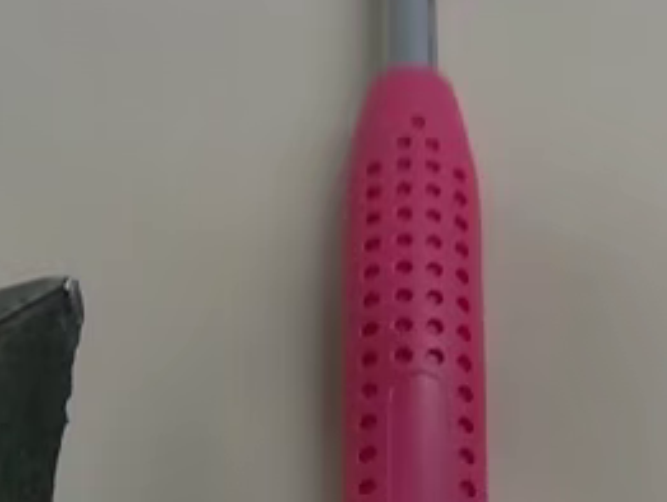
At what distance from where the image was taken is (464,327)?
144mm

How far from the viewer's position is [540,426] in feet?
0.471

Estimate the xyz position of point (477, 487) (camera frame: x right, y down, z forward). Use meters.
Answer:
(0.019, 0.032, 0.130)

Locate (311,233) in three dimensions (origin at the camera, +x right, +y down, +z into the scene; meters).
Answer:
(-0.003, -0.003, 0.168)

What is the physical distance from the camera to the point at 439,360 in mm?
141

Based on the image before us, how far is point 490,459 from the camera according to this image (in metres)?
0.141

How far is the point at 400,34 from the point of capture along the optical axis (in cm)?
18.5

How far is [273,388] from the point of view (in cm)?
15.0

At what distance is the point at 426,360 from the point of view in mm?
139

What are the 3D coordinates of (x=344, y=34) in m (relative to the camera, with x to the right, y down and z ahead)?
(0.003, -0.040, 0.194)

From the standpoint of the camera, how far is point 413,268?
14.7 centimetres

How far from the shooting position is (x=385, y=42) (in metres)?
0.188
